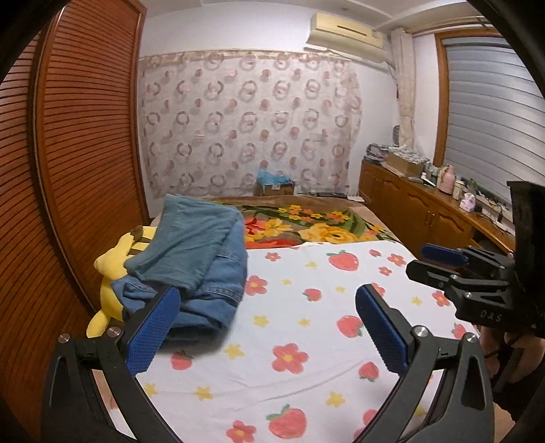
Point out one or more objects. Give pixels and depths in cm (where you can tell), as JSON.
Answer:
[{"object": "floral blanket", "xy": [306, 224], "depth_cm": 120.3}, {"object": "ring-patterned curtain", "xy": [248, 123]}, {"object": "louvered wooden wardrobe", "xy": [85, 136]}, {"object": "white strawberry-and-flower sheet", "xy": [306, 306], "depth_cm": 34.7}, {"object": "air conditioner", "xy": [347, 32]}, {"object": "cluttered wooden cabinet", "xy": [425, 211], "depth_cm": 128.2}]

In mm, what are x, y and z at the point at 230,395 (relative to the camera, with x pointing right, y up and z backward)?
(-47, -209, -206)

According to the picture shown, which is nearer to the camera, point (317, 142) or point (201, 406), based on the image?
point (201, 406)

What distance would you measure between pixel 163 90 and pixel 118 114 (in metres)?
1.146

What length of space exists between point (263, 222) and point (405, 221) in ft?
4.010

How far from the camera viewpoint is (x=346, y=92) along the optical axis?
167.7 centimetres

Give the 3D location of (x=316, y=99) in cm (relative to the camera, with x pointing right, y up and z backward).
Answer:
(46.5, 125.4, -171.1)

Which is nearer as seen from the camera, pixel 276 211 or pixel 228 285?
pixel 228 285

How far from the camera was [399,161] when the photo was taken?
1.568 metres

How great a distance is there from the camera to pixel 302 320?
321mm

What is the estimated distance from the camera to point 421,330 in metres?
0.062

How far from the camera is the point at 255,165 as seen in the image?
1.971 m

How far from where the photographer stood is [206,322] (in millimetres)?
245

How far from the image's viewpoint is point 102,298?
0.450 m

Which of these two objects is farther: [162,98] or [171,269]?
[162,98]

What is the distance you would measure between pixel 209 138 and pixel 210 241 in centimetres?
176.6

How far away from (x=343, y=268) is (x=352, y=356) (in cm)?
21.7

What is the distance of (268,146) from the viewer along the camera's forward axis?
1.899 m
